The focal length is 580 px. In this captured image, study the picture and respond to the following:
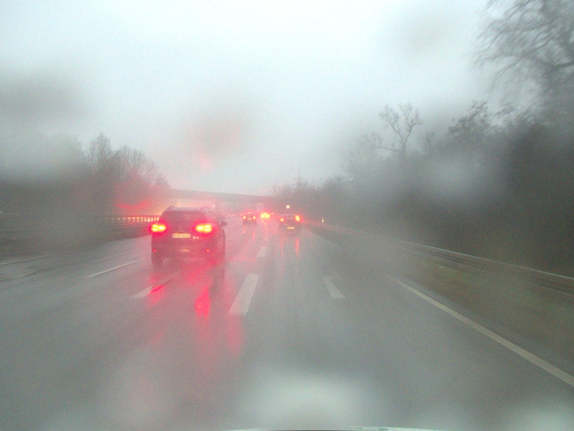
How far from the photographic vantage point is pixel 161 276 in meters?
15.2

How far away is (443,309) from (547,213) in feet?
11.2

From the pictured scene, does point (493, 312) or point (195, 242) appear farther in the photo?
point (195, 242)

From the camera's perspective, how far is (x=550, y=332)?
754 cm

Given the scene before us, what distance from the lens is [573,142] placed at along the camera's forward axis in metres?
6.57

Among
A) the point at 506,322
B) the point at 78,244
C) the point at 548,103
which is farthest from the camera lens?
the point at 78,244

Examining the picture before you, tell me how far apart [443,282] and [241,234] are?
218 inches

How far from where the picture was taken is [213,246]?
50.7 feet

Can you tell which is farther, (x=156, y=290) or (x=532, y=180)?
(x=156, y=290)

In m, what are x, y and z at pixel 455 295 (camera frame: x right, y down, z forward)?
(3.26, 1.49, 11.13)

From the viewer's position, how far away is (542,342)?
7.05 m

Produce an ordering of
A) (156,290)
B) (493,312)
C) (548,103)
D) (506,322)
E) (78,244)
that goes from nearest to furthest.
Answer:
(548,103) < (506,322) < (493,312) < (156,290) < (78,244)

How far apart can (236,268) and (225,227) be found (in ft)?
3.51

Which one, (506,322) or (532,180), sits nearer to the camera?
(532,180)

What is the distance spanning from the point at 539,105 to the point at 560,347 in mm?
2752

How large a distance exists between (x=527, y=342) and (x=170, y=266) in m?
10.2

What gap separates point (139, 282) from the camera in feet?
49.8

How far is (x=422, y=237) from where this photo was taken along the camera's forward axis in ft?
136

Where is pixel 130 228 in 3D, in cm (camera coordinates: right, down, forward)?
(-405, 31, 1521)

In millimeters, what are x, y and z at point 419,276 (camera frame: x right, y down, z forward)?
(3391, 1498, 14748)

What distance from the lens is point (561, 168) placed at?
6.69 meters

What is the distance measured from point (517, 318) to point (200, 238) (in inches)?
350

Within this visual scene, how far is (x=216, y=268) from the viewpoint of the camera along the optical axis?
15.4 meters
